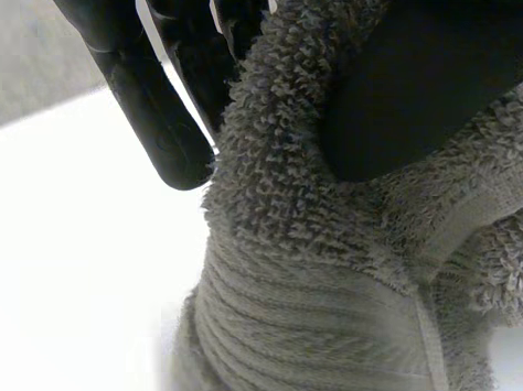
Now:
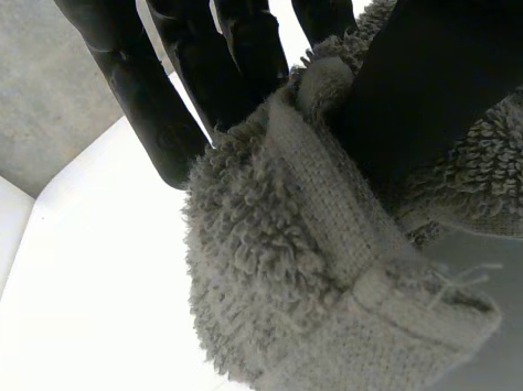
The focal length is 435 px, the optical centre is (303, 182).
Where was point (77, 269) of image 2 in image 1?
out of view
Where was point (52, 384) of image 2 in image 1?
out of view
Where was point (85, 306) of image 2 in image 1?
out of view
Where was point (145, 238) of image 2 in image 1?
out of view
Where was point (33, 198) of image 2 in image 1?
out of view
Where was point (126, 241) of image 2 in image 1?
out of view
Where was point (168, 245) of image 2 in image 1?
out of view
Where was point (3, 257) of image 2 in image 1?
out of view
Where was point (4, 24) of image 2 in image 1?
out of view
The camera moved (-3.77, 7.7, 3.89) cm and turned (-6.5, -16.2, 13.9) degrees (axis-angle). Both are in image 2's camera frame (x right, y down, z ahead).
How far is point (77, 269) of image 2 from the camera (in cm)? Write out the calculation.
Match in image 1: out of view, so can't triangulate
Depth by eye ≈ 37.0 cm
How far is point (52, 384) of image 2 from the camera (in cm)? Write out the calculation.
Match in image 1: out of view, so can't triangulate
Depth by eye ≈ 27.5 cm
